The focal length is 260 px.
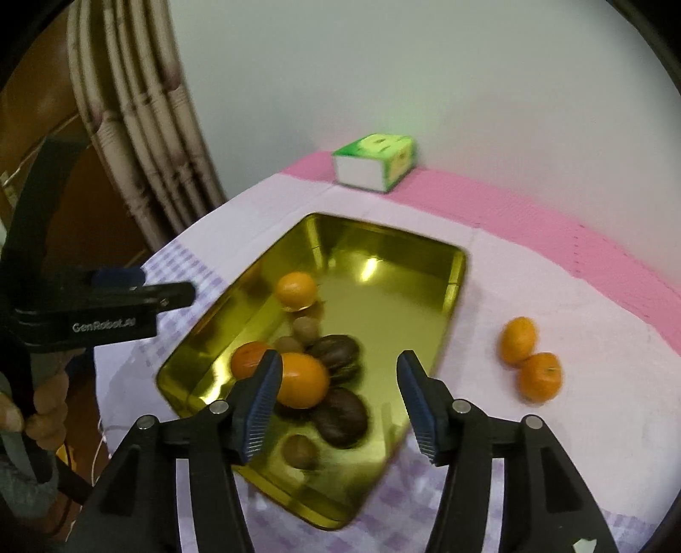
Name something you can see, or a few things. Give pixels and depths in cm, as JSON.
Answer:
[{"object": "gold metal tray", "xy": [383, 238], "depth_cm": 24.9}]

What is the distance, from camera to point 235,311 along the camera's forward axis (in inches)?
8.81

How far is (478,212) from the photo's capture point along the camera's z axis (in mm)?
320

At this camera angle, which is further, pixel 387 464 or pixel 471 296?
pixel 471 296

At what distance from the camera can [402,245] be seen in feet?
0.795

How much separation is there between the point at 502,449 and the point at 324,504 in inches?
5.24

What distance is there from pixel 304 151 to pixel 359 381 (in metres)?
0.579

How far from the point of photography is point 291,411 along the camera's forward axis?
0.596 ft

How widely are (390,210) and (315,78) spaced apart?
0.356 metres

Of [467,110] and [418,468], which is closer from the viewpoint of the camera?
[418,468]

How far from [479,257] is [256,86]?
0.666 meters

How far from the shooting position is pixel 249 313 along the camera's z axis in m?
0.240

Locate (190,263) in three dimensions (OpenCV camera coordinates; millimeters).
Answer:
(-205, -36, 323)

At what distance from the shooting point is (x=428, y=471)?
138 mm

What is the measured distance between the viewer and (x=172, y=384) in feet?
0.561

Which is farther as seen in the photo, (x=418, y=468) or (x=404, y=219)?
(x=404, y=219)

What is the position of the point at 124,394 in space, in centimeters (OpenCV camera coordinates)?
(-23.3, 11.5, 19.7)

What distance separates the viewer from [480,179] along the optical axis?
1.209ft
